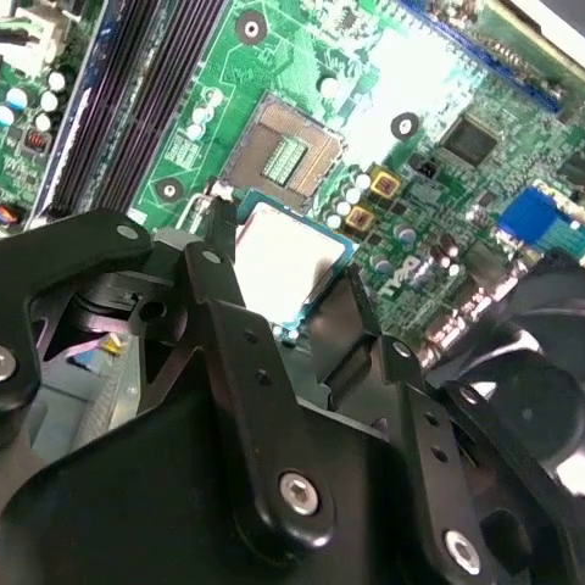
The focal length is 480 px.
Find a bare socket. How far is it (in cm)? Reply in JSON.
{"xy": [284, 151], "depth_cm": 20.8}
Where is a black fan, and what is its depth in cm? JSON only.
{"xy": [544, 379], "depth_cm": 16.2}
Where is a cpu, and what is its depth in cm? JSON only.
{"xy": [284, 258], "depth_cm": 14.7}
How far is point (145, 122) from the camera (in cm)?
19.8
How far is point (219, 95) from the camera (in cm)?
19.6
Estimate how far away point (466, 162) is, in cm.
21.1
